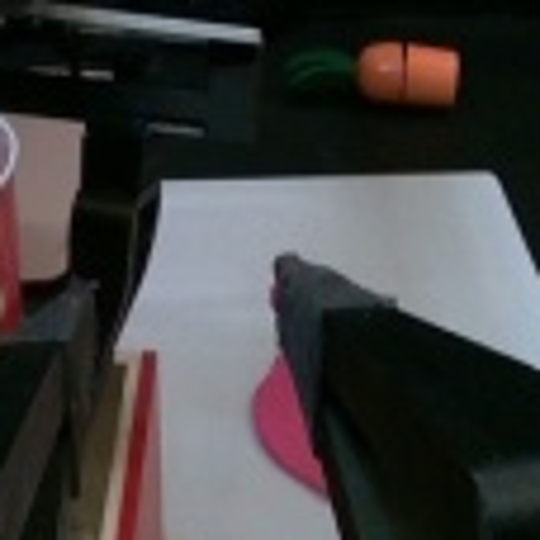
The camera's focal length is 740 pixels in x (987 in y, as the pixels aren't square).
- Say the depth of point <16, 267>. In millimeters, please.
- about 386mm
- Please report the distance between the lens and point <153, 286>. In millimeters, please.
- about 480mm
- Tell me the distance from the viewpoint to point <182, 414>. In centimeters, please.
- about 40.8cm
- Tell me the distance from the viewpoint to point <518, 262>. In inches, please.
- about 20.0in
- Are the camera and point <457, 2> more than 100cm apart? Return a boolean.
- false
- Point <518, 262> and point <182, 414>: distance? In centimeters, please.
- about 24.0cm
